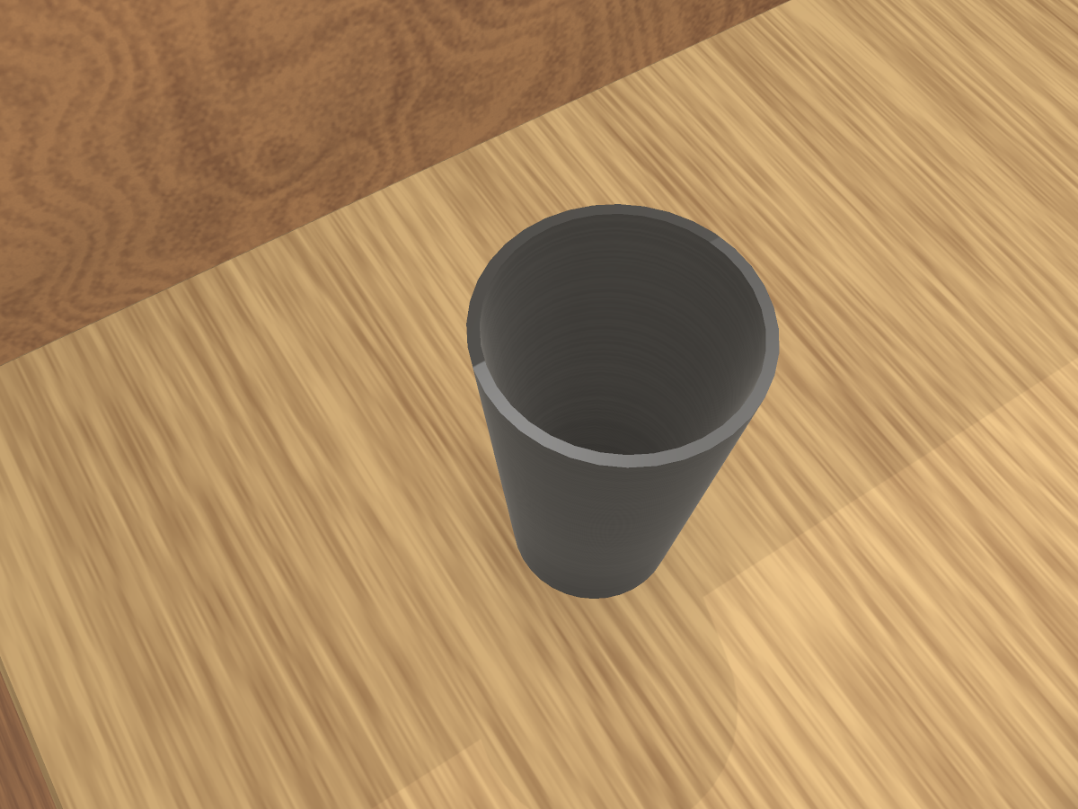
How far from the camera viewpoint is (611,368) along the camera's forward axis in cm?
31.7

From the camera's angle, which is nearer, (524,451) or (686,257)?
(524,451)

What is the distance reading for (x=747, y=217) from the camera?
16.17 inches

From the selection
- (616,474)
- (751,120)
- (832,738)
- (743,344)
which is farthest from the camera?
(751,120)

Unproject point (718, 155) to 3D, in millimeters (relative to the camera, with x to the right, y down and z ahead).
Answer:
(69, -96, 426)

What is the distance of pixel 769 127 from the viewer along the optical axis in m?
0.433

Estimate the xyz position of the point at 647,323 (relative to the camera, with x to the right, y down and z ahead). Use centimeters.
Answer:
(2.9, -2.2, 29.7)

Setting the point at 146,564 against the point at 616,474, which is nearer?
the point at 616,474

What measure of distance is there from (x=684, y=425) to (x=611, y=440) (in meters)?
0.039

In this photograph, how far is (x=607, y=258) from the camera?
27.9 cm

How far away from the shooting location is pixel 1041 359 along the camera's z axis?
38.3 cm

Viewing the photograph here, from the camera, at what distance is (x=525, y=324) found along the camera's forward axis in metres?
0.286

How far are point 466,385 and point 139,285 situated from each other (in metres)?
0.155

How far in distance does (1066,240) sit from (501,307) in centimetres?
25.1

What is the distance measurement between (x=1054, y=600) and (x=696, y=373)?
142 mm

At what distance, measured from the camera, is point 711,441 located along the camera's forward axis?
23.6cm

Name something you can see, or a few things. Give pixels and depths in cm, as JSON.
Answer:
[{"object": "cup", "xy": [614, 377], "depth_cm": 32.1}]

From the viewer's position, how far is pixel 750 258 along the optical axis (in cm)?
40.2
